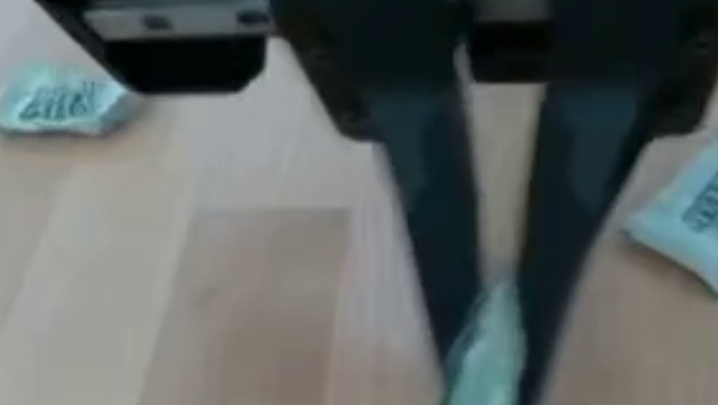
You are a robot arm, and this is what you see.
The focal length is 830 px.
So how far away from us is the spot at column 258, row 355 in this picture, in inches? Approx. 8.2 in
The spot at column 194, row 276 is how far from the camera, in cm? Approx. 22.9 cm
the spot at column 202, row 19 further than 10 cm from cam Yes
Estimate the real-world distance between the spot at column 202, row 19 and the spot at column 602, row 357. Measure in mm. Approx. 117 mm
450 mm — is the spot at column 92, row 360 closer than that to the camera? Yes
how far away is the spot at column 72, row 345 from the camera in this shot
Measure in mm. Approx. 219 mm
